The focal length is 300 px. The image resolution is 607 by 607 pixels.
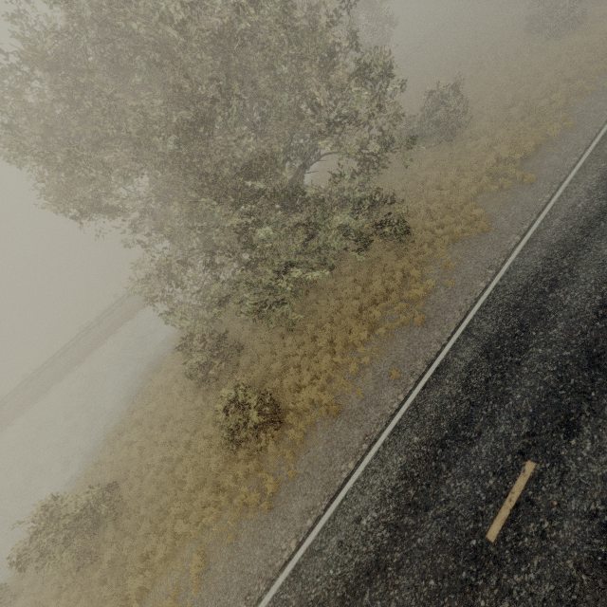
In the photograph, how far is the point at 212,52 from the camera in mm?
9328

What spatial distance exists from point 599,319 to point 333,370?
9213 mm

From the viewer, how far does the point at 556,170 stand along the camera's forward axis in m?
15.0

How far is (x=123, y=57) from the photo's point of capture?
922 cm

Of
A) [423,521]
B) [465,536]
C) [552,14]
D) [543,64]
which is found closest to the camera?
[465,536]

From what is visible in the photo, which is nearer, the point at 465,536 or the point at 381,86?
the point at 465,536

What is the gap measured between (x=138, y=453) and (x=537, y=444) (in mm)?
17273

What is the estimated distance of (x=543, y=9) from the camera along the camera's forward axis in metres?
25.9

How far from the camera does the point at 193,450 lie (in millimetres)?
14375

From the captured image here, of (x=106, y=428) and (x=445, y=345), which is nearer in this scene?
(x=445, y=345)

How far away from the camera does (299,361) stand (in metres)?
14.8

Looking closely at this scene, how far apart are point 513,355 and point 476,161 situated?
14.3 meters

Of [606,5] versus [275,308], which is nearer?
[275,308]

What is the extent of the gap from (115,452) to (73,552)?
5.64m

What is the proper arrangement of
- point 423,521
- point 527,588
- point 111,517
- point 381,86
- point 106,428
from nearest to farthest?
point 527,588
point 423,521
point 381,86
point 111,517
point 106,428

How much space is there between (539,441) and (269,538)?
28.6 feet

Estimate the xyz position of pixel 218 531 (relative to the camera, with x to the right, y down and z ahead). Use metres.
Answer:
(-3.10, 8.34, 11.09)

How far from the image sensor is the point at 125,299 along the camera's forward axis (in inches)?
1264

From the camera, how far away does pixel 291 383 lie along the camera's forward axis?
542 inches

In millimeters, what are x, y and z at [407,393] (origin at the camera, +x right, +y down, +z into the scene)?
(3788, 3269, 11070)

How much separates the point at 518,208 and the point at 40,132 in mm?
20064

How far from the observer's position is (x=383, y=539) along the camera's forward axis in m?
8.40

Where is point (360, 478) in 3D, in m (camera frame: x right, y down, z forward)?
(1.85, 5.64, 9.79)
